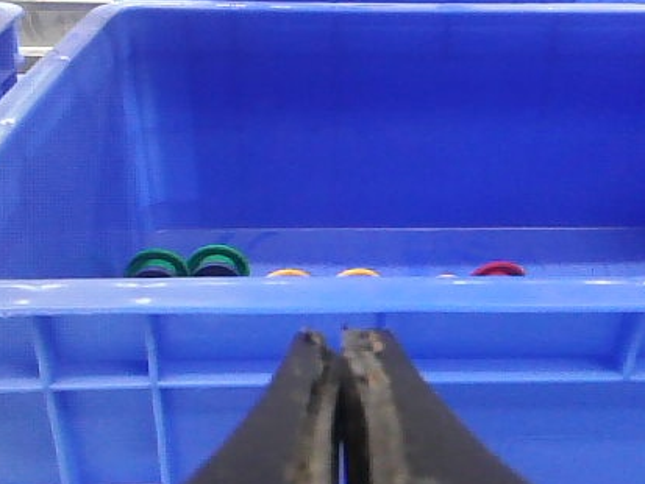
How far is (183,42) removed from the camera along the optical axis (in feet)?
1.527

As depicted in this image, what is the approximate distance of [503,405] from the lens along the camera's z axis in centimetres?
22.3

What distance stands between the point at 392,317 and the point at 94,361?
8.1 cm

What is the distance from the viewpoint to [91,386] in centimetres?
21.2

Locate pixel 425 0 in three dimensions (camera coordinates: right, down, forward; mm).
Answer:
(103, -242, 763)

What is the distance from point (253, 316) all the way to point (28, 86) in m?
0.186

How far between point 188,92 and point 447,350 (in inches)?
12.56

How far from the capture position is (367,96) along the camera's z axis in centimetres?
48.6

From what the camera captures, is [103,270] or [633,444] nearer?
[633,444]

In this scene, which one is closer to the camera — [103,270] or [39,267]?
[39,267]

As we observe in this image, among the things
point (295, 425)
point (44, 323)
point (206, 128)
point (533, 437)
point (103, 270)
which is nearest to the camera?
point (295, 425)

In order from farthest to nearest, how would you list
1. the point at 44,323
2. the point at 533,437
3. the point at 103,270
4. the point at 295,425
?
the point at 103,270 > the point at 533,437 > the point at 44,323 > the point at 295,425

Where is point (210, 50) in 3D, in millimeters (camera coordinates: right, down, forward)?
(-69, -117, 468)

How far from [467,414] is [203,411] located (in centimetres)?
7.5

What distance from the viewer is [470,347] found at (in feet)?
0.693

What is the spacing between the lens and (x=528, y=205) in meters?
0.532

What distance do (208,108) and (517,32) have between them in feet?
0.651

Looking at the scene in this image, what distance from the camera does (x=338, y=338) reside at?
0.661 feet

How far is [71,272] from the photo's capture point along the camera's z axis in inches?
13.99

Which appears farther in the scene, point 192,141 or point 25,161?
point 192,141

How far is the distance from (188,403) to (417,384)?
0.137 meters

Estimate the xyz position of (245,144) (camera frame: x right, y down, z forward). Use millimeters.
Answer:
(-50, -64, 500)

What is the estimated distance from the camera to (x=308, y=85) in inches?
18.95
